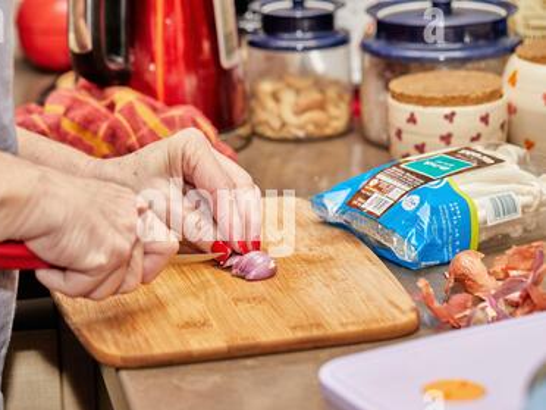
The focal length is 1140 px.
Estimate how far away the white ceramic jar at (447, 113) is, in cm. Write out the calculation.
Edge pixels: (388, 119), (506, 101)
True span ≈ 14.5 cm
Apparent span = √((506 - 388)² + (119 - 101)²) = 119 px
Depth = focal length × true span / apparent span = 1140 × 14.5 / 119 = 138.9 cm
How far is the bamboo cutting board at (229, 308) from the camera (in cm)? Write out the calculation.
Edge pixels: (54, 302), (385, 265)
True span ≈ 28.4 cm
Apparent span = √((385 - 54)² + (302 - 265)²) = 333 px
Depth = focal length × true span / apparent span = 1140 × 28.4 / 333 = 97.2 cm
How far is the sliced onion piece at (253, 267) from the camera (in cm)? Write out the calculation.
Edge pixels: (223, 267), (276, 262)
True span ≈ 4.8 cm
Apparent span = √((276 - 223)² + (267 - 262)²) = 53 px
Depth = focal length × true span / apparent span = 1140 × 4.8 / 53 = 103.2 cm
